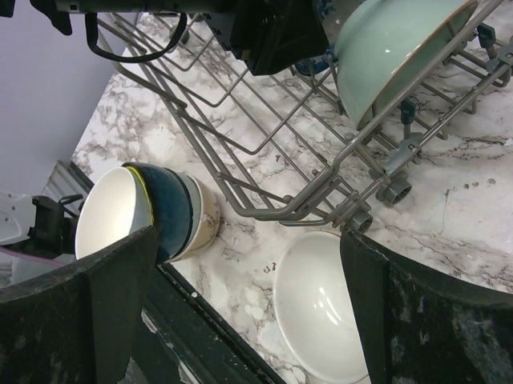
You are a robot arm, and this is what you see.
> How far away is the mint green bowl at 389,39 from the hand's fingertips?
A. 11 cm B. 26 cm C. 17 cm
C. 17 cm
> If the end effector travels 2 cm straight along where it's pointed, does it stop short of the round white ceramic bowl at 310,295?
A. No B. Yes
B. Yes
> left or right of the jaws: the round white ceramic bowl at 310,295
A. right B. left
A. right
